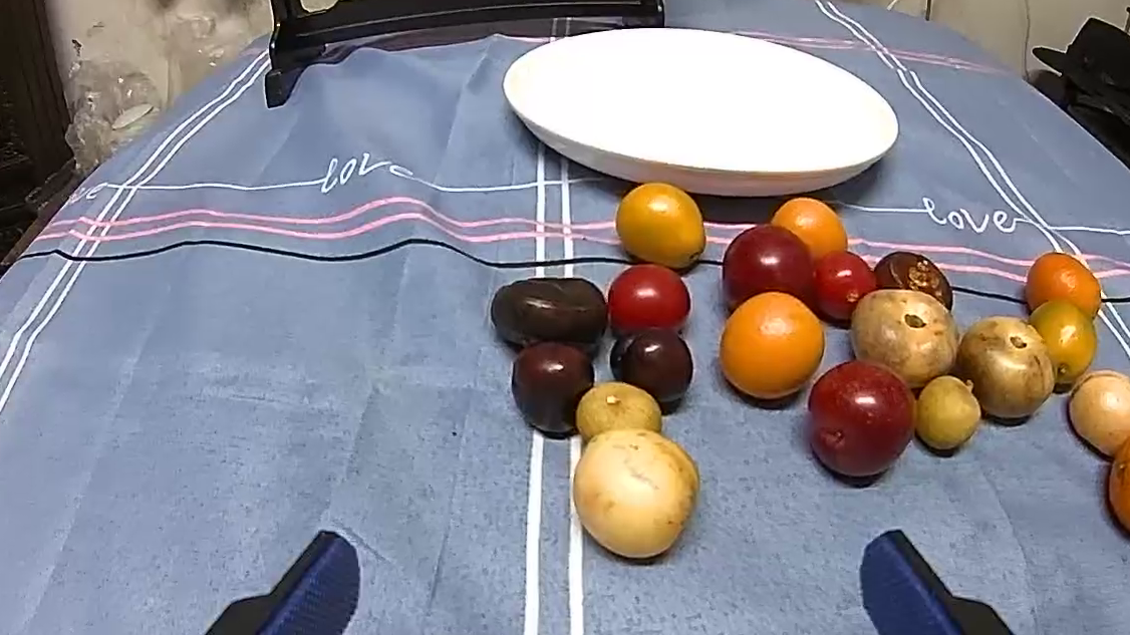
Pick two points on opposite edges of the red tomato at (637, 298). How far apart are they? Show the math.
True span ≈ 3.2 cm
Edge pixels: (607, 301), (689, 294)
Span in pixels = sqrt((689 - 607)^2 + (301 - 294)^2) = 82 px
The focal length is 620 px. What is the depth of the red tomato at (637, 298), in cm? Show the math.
Depth = focal length * true span / span in pixels = 620 * 3.2 / 82 = 24.2 cm
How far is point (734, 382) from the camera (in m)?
0.222
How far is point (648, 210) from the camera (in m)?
0.264
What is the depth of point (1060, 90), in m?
0.997
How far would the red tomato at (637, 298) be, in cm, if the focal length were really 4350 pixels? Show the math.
Depth = focal length * true span / span in pixels = 4350 * 3.2 / 82 = 169.8 cm
